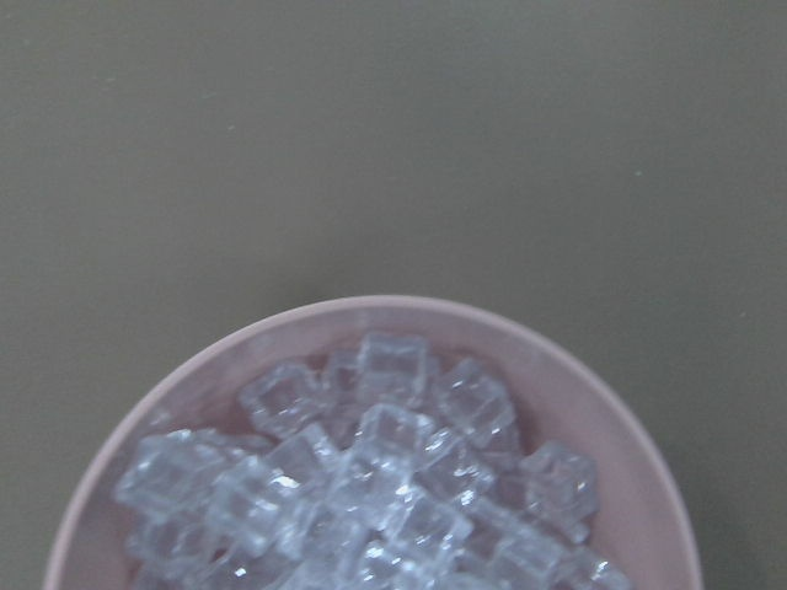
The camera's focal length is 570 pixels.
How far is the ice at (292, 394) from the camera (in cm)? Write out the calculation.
True size ≈ 2.9 cm
Opposite edges: (252, 422), (315, 379)
Size in the image = √((315 − 252)² + (422 − 379)²) = 76 px
Distance = focal length × true size ÷ size in the image = 570 × 2.9 ÷ 76 = 21.8 cm
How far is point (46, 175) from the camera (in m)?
0.262
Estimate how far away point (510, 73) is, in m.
0.300
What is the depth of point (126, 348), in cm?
26.0
